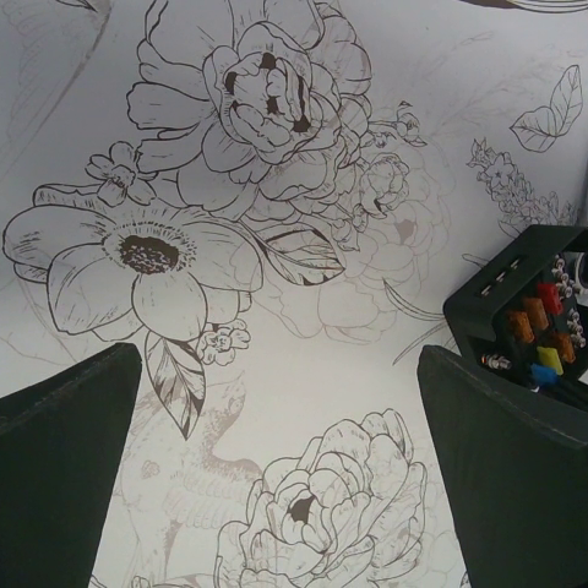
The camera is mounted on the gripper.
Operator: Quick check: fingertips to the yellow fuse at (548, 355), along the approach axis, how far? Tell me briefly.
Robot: Still 6.3 cm.
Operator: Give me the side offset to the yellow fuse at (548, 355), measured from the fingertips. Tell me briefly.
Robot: Best guess: 15.5 cm to the right.
